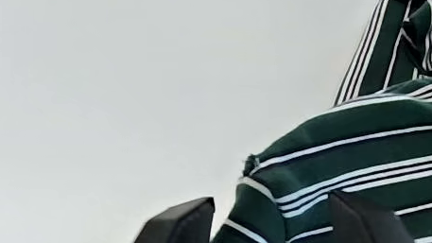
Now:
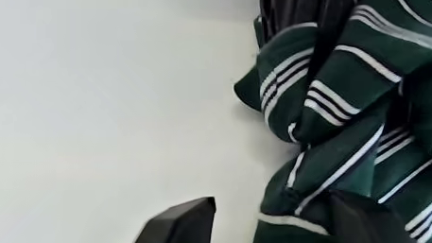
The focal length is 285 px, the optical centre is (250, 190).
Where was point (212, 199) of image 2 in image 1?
on the gripper
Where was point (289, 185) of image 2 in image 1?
moved
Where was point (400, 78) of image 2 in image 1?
moved
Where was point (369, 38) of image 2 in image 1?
moved
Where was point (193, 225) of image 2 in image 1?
on the gripper
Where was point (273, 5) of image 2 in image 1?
moved
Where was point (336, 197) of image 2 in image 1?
on the gripper
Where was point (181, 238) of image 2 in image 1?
on the gripper
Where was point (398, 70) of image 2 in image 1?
moved
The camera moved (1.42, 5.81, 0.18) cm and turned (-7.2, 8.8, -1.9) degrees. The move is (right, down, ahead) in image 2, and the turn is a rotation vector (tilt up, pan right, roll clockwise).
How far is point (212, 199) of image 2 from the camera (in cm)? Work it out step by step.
Match in image 1: it moves with the camera, so can't triangulate
Estimated depth ≈ 9.1 cm
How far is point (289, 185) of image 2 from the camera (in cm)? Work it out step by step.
Match in image 1: it moved, so can't triangulate
Estimated depth ≈ 9.9 cm
